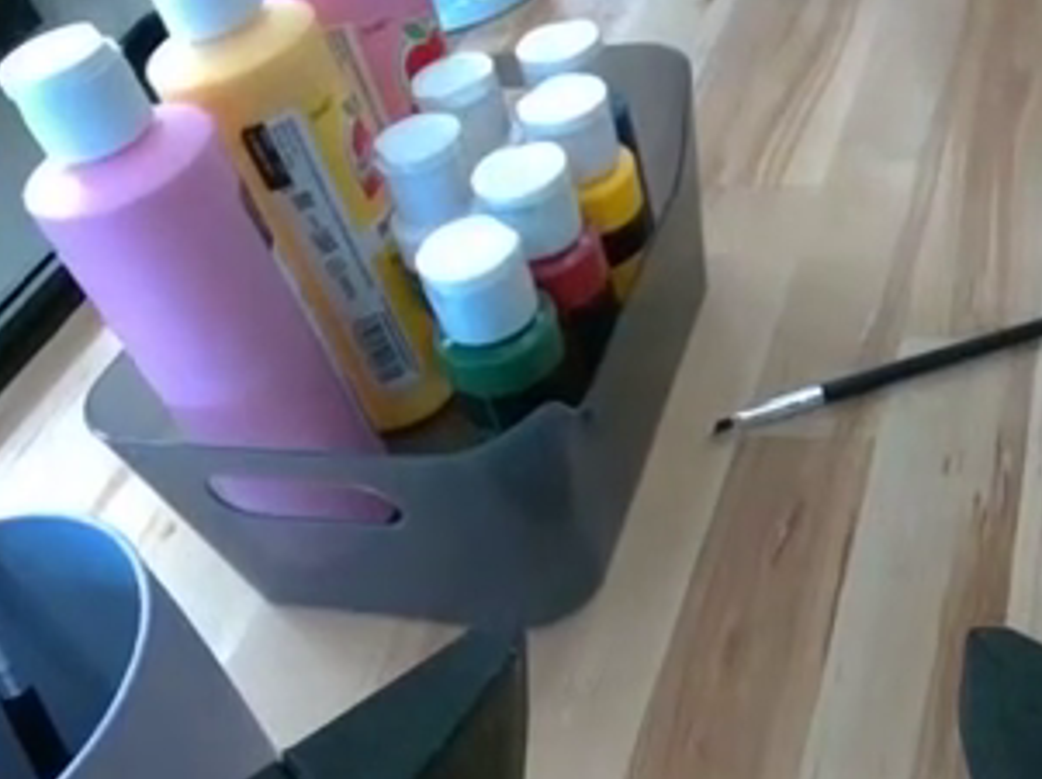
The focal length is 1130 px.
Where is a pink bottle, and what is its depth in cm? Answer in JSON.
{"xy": [136, 199], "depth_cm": 26.1}
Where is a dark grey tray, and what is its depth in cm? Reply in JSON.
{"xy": [489, 555], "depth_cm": 30.0}
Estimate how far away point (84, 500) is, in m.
0.41
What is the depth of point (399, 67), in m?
0.35
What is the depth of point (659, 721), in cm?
29.7
